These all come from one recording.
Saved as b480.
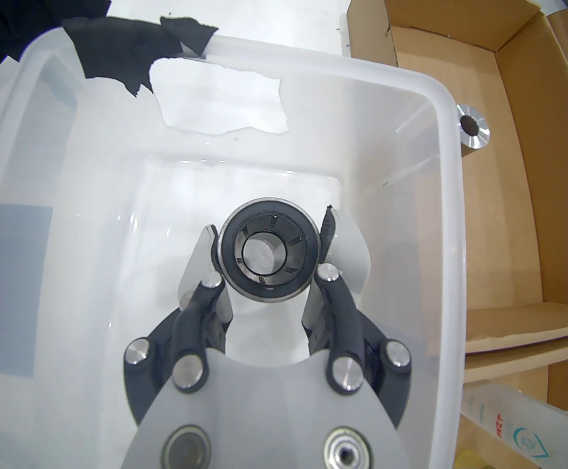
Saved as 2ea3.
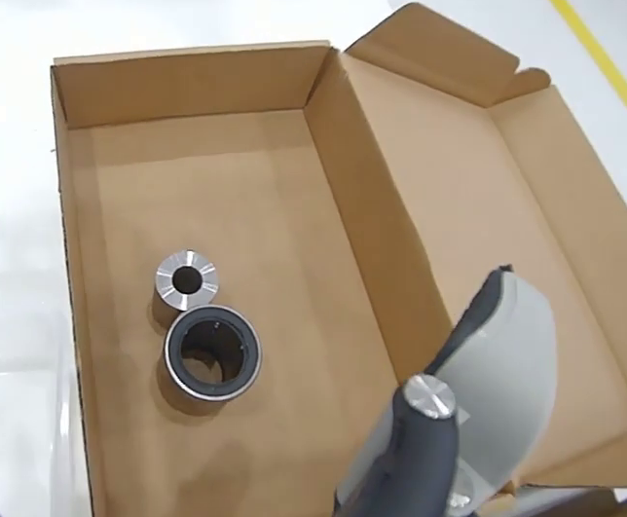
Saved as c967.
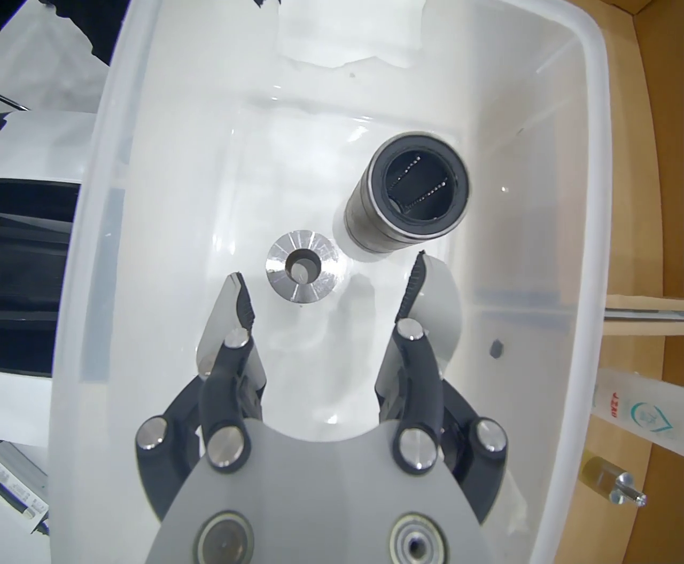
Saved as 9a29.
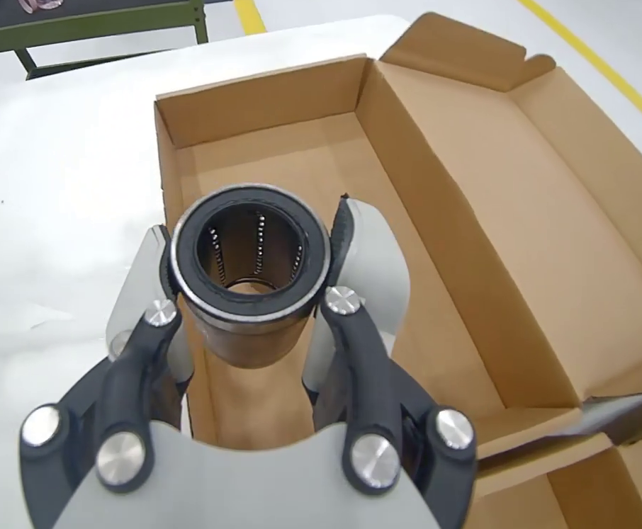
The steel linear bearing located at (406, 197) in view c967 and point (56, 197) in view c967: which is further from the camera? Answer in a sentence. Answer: Point (56, 197) in view c967 is further.
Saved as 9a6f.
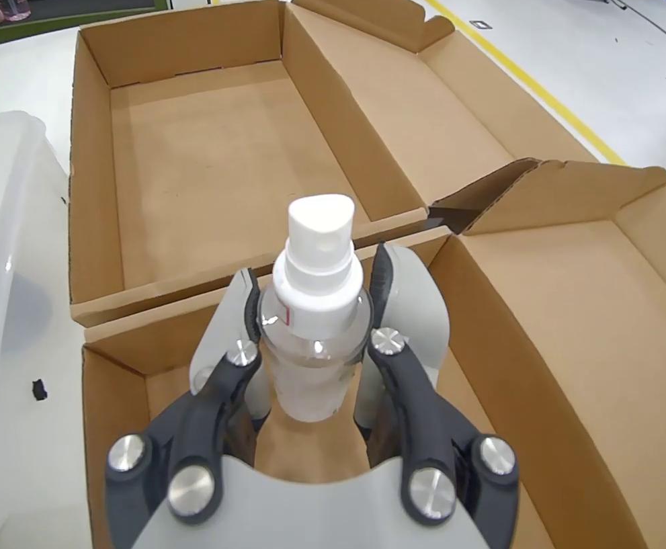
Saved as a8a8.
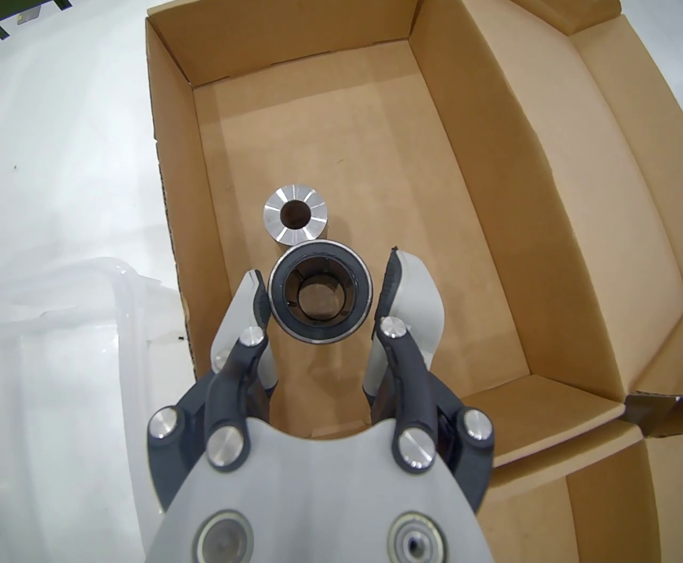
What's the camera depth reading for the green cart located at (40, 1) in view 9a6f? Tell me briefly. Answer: Roughly 31.4 in.
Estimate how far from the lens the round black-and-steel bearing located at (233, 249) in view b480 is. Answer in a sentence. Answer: It's 4.1 in away.
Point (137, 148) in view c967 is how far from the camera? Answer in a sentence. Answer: I'd say 4.1 in.
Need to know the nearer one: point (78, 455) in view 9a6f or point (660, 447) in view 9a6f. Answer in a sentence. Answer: Point (660, 447) in view 9a6f is the nearer one.
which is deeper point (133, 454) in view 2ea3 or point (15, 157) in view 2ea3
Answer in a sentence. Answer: The more distant is point (15, 157) in view 2ea3.
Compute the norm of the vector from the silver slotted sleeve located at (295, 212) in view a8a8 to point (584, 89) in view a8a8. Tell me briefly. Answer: Just about 11.4 in.
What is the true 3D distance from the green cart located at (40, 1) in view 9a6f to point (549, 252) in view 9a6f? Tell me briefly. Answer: Somewhere around 53.9 in.
